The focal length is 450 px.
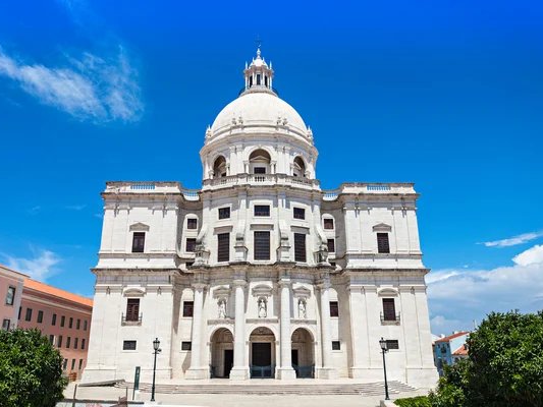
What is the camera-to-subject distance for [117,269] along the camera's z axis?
4015cm

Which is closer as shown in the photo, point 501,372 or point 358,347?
point 501,372

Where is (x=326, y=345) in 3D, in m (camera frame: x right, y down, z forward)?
(4.57, 11.82, 37.73)

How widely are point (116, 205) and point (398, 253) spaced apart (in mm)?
26853

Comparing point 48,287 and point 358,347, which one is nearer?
point 358,347

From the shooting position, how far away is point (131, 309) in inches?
1568

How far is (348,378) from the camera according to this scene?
1523 inches

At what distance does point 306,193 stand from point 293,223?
10.8ft

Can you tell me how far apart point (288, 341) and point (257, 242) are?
8.97 meters

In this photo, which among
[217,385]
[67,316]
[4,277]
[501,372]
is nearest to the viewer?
[501,372]

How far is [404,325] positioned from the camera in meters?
40.1

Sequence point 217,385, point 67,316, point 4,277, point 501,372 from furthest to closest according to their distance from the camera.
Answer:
point 67,316 → point 4,277 → point 217,385 → point 501,372

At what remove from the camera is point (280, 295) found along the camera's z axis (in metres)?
38.1

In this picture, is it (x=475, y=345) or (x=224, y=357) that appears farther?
(x=224, y=357)

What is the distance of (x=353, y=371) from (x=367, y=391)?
610 centimetres

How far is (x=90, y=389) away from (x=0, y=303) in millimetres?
11653

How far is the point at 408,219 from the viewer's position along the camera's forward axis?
43.5 metres

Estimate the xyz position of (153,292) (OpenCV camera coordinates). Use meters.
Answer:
(-10.47, 7.90, 39.94)

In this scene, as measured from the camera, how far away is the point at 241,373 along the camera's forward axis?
117 ft

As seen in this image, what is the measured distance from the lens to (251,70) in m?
54.4

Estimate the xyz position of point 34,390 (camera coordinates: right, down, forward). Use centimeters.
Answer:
(-778, 613, 1472)

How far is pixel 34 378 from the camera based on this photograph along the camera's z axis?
1465 cm

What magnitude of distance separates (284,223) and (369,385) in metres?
15.0
